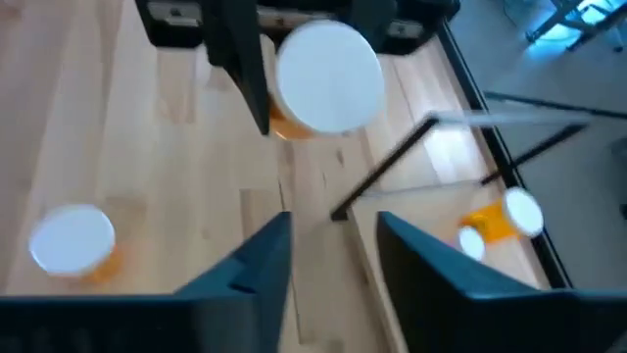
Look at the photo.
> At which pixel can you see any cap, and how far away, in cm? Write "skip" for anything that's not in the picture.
(328, 76), 13 cm
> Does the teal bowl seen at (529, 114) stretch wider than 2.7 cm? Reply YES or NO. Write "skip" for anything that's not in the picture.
skip
